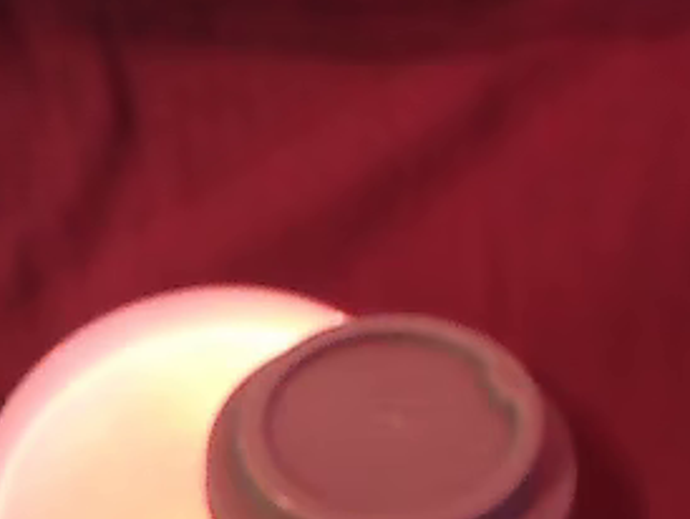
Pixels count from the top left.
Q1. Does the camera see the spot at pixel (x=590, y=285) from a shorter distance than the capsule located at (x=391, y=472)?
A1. no

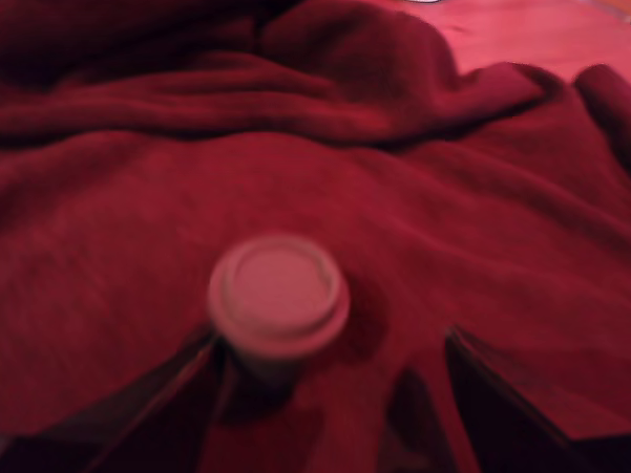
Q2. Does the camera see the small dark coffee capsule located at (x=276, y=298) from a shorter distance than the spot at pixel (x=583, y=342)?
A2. yes

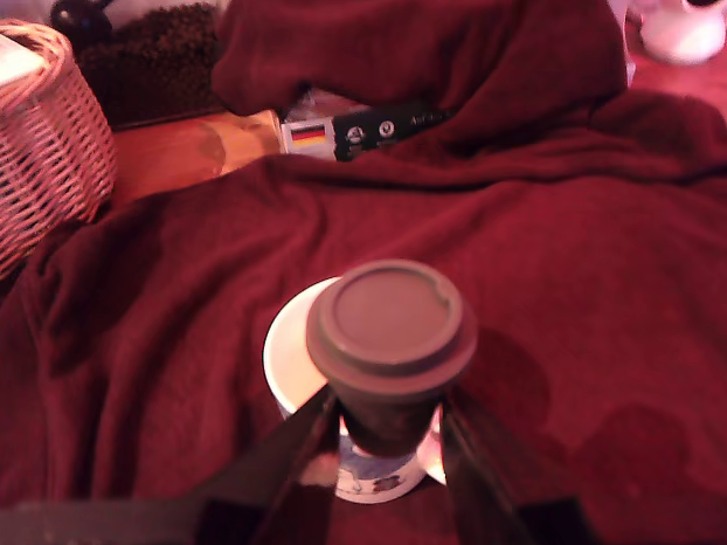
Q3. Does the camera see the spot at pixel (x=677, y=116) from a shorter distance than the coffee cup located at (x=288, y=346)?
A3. no

